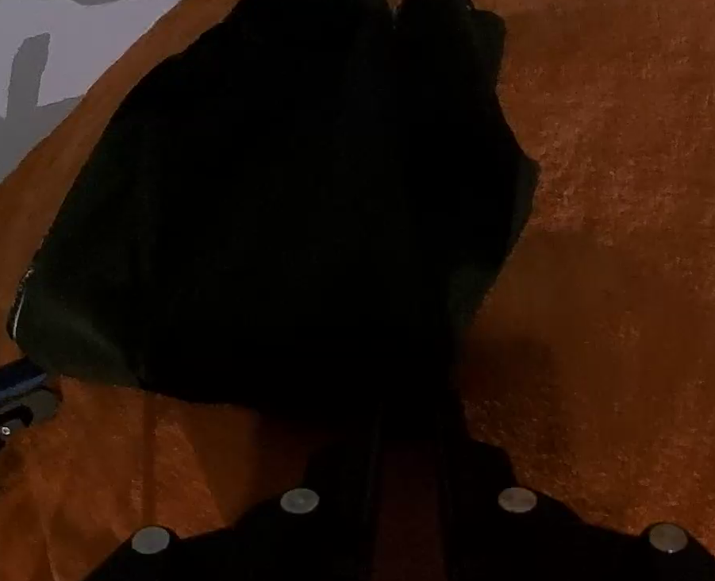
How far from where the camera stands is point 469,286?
13.0 cm

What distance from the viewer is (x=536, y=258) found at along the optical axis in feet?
0.419

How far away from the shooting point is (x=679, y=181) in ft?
0.375

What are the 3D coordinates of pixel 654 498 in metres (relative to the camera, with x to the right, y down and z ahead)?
(0.065, 0.048, 0.088)

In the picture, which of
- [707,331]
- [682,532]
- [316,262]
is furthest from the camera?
[316,262]

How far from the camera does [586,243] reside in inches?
4.81

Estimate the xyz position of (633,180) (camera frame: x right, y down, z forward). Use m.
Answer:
(0.079, -0.032, 0.122)

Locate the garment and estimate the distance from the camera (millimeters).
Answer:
(251, 187), 176 millimeters

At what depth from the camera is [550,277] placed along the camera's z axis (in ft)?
0.406

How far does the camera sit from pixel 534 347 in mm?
118

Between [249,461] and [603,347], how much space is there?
0.110 m

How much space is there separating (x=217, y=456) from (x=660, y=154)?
0.561 ft

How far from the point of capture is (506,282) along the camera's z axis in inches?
5.07

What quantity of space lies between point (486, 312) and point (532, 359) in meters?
0.018

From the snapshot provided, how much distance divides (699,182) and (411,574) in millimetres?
131

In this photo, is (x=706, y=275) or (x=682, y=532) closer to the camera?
(x=682, y=532)

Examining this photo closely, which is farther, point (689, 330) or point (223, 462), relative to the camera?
point (223, 462)

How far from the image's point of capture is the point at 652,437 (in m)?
0.094
